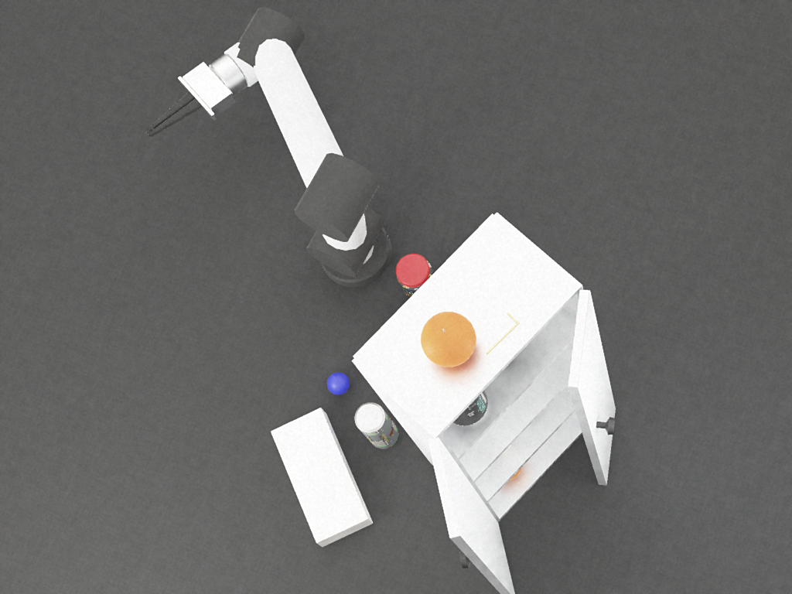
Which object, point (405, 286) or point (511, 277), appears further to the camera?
point (405, 286)

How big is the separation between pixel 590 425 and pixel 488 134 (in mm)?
815

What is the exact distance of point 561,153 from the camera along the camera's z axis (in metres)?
2.891

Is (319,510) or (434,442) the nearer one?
(434,442)

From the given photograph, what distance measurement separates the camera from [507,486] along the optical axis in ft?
8.870

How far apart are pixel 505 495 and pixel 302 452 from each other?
1.200 feet

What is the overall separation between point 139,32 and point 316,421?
0.919m

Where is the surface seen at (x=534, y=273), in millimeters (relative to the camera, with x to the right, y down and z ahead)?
(188, -32, 2130)

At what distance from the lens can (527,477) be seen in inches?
106.37

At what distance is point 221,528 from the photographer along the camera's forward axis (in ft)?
9.142

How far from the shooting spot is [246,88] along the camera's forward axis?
10.027 ft

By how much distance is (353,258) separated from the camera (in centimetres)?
277.2

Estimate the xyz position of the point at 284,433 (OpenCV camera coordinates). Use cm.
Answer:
(-19.8, 24.2, 277.3)

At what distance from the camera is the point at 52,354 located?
9.693 ft

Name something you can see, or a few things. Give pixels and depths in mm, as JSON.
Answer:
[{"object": "box", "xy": [321, 477], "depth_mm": 2735}]

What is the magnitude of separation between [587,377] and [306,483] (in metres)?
0.731

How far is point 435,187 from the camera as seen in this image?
9.568 ft

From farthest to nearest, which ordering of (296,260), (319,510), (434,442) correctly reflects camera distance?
(296,260), (319,510), (434,442)
